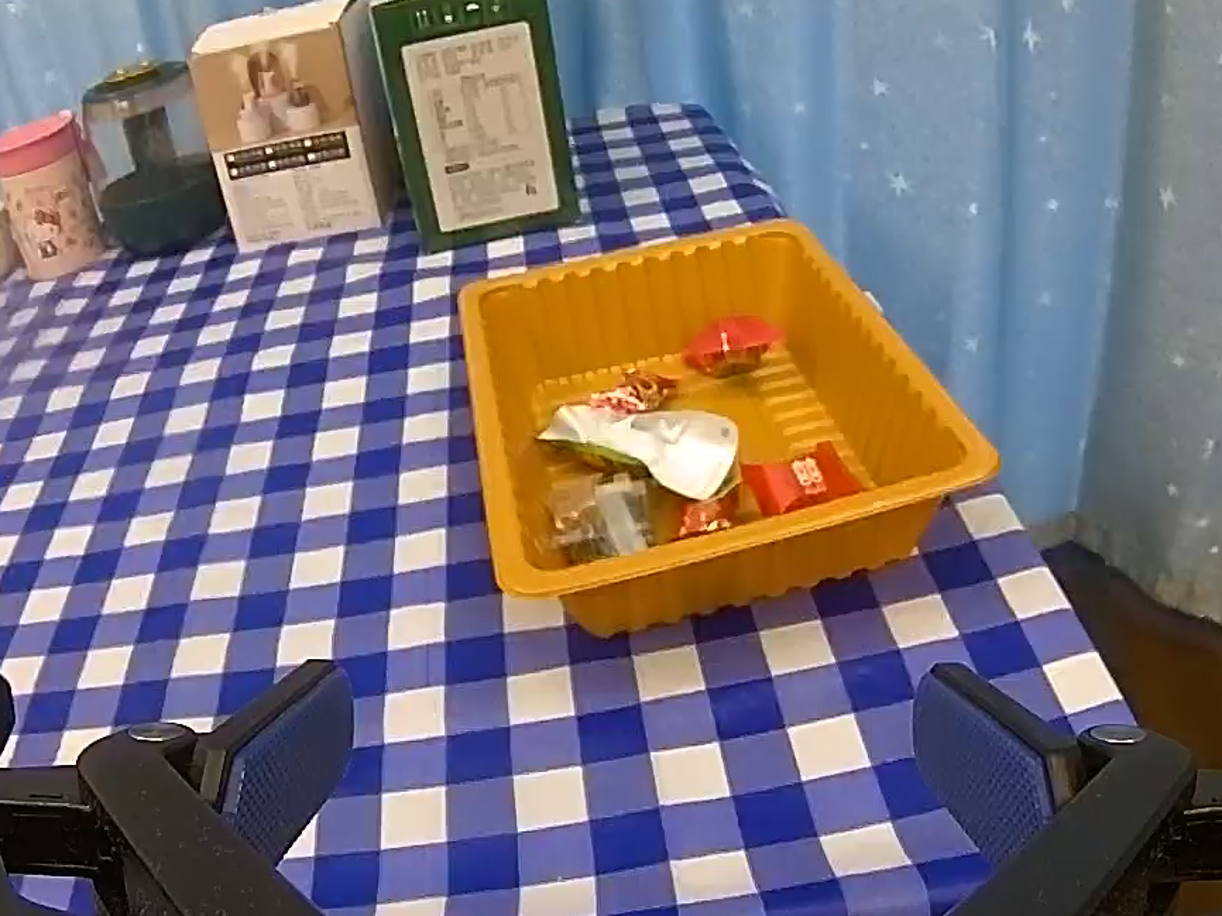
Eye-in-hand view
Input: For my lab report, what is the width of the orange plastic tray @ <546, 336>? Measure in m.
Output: Somewhere near 0.212 metres.
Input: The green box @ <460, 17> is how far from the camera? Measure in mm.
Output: Close to 704 millimetres.
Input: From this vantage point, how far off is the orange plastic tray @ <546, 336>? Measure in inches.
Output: Estimated at 24.6 inches.
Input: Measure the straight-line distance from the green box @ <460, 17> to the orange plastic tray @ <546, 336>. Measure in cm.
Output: Around 25.8 centimetres, point to point.
